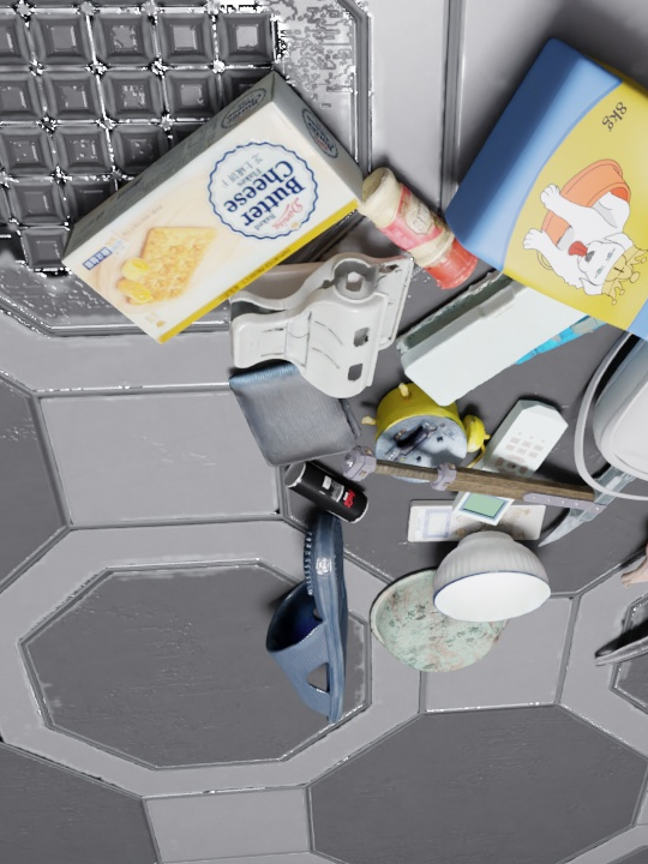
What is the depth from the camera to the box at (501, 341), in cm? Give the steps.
Edge pixels: (413, 384), (542, 293)
Physical size across the line of sight ≈ 13.2 cm
Apparent size = sqrt((542 - 413)^2 + (384 - 293)^2) = 158 px
Focal length ≈ 1100 px
Depth = focal length * physical size / apparent size = 1100 * 13.2 / 158 = 91.9 cm
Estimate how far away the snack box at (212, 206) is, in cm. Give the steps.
Edge pixels: (108, 301), (329, 129)
Physical size across the line of sight ≈ 21.1 cm
Apparent size = sqrt((329 - 108)^2 + (301 - 129)^2) = 280 px
Depth = focal length * physical size / apparent size = 1100 * 21.1 / 280 = 82.9 cm
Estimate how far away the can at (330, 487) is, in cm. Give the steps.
Edge pixels: (287, 467), (366, 512)
Physical size across the line of sight ≈ 8.7 cm
Apparent size = sqrt((366 - 287)^2 + (512 - 467)^2) = 91 px
Depth = focal length * physical size / apparent size = 1100 * 8.7 / 91 = 105.2 cm
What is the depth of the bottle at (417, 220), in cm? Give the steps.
Edge pixels: (363, 180), (467, 278)
Physical size across the line of sight ≈ 11.2 cm
Apparent size = sqrt((467 - 363)^2 + (278 - 180)^2) = 143 px
Depth = focal length * physical size / apparent size = 1100 * 11.2 / 143 = 86.2 cm
